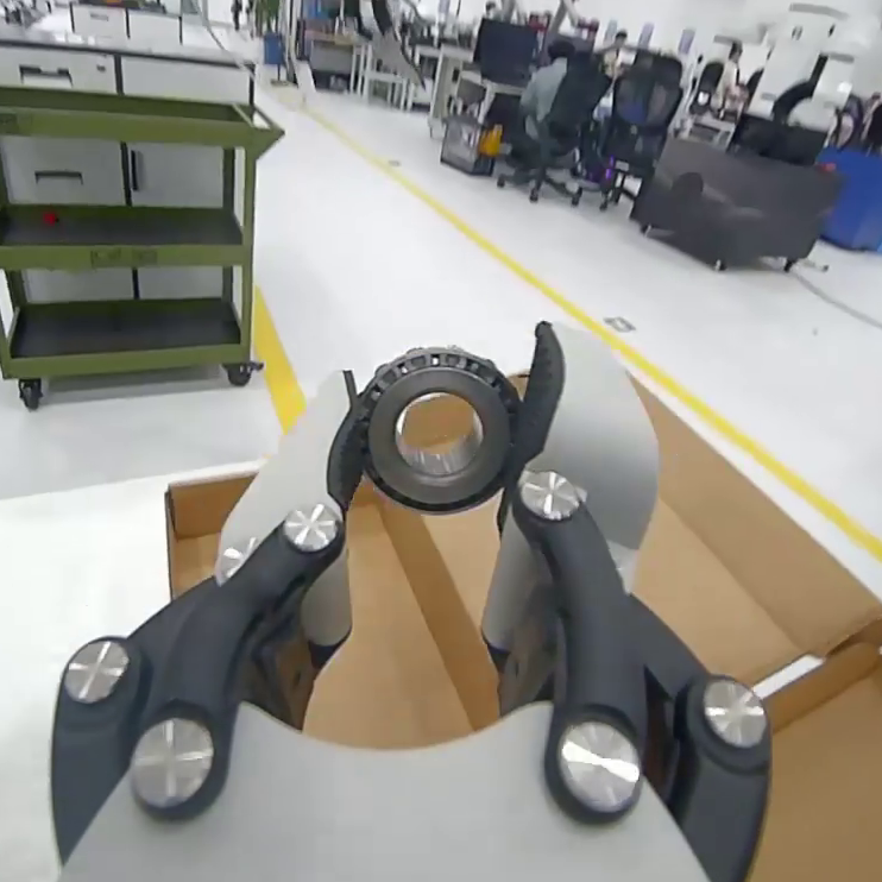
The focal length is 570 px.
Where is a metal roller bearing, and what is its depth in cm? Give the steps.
Location: (459, 477)
Opposite edges: (439, 350), (439, 511)
Apparent span = 511 - 350 = 161 px
Real span: about 3.4 cm
Depth = focal length * real span / apparent span = 570 * 3.4 / 161 = 12.0 cm
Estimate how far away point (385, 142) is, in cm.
486.4
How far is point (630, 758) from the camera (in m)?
0.06
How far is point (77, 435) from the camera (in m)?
1.50
